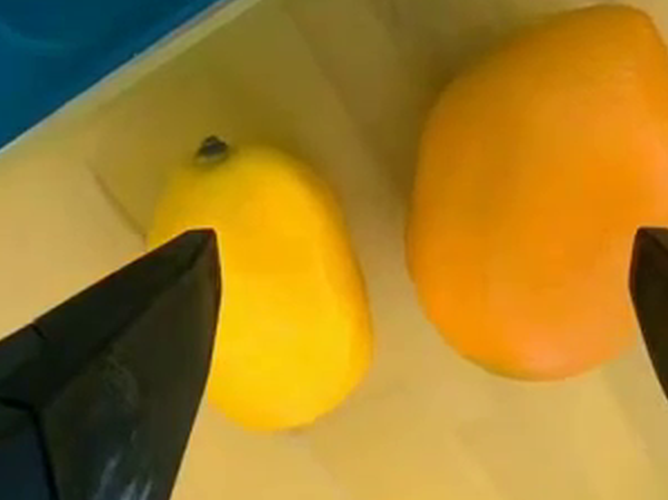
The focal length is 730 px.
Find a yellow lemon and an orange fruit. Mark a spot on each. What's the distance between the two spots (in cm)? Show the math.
Yellow lemon: pixel (264, 277), depth ≈ 14.2 cm
Orange fruit: pixel (552, 188), depth ≈ 12.4 cm
Offset in the image plane ≈ 5.5 cm
Depth offset = 14.2 - 12.4 = 1.8 cm
Straight-line distance = sqrt(offset in the image plane^2 + depth offset^2) = sqrt(5.5^2 + 1.8^2) = 5.8 cm
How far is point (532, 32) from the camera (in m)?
0.142
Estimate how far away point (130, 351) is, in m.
0.075
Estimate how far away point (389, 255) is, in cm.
19.1
